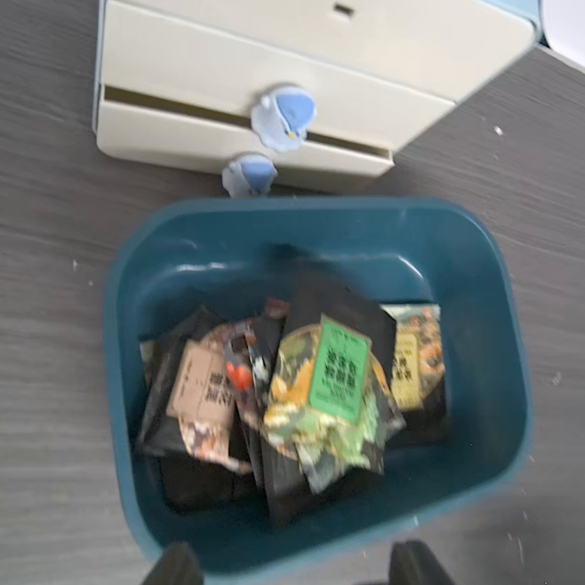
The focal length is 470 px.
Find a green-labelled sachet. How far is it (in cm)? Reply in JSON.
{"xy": [338, 368], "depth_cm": 25.6}
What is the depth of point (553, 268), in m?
0.430
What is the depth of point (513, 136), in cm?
44.2
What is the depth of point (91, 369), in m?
0.252
